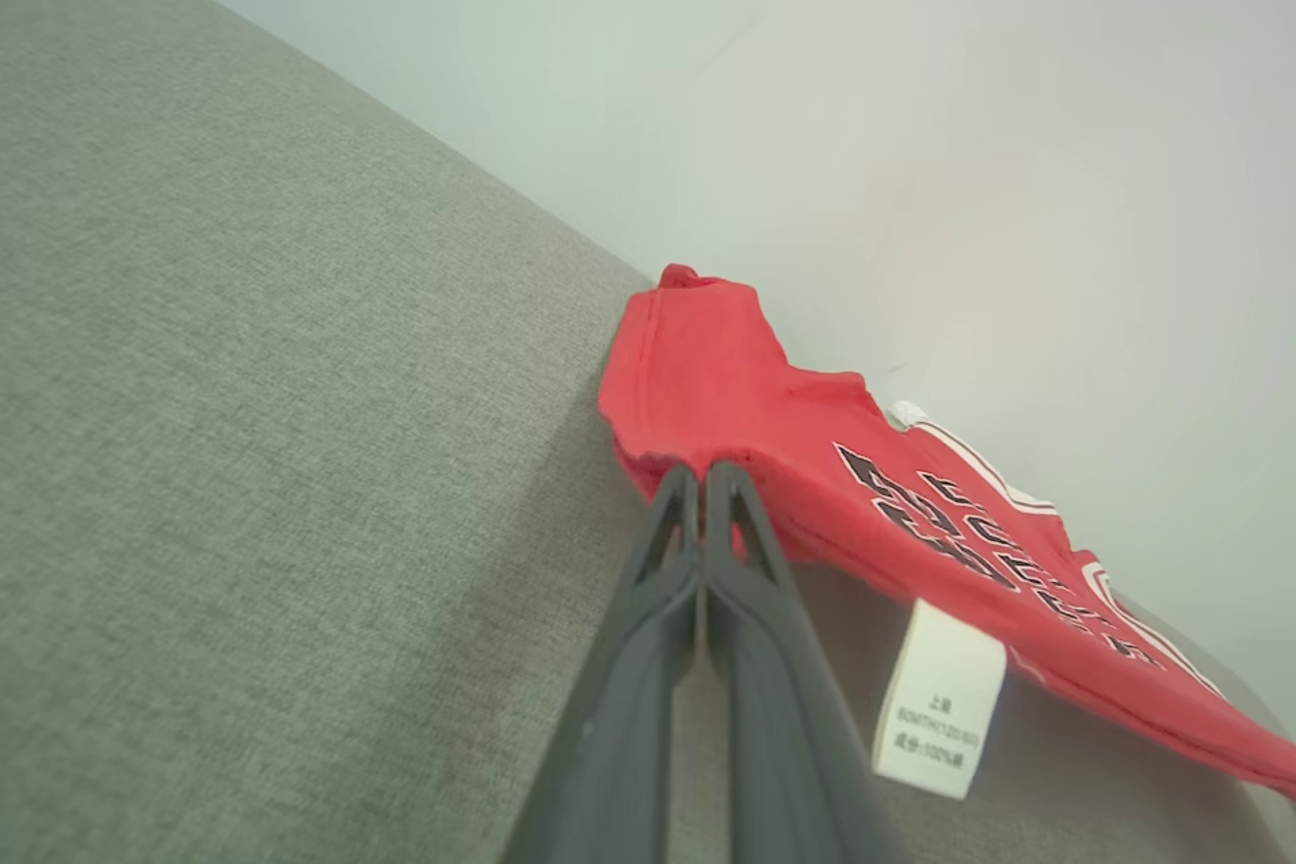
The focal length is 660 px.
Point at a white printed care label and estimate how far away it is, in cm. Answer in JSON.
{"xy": [941, 699], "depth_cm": 13.3}
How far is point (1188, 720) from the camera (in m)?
0.185
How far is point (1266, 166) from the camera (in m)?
0.481
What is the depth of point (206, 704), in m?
0.118
